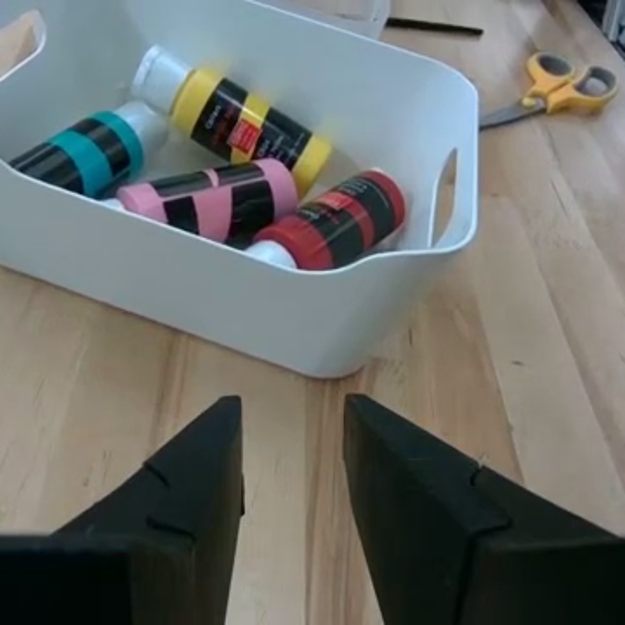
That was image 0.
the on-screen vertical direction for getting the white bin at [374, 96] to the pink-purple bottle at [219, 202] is down
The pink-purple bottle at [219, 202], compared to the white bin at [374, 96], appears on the left side in the image.
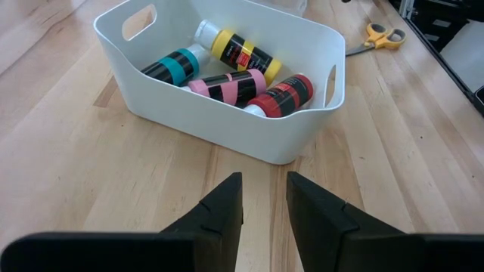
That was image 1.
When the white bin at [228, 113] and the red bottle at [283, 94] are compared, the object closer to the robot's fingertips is the white bin.
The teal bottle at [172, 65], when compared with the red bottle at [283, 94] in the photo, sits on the left.
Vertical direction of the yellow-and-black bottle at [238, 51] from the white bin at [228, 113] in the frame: up
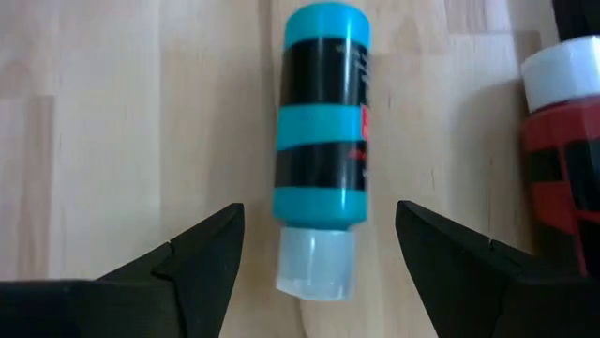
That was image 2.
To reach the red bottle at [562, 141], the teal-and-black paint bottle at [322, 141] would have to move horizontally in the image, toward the right.
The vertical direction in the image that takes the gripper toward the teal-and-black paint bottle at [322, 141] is up.
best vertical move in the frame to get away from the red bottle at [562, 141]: down
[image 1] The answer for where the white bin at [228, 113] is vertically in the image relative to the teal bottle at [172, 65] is down.
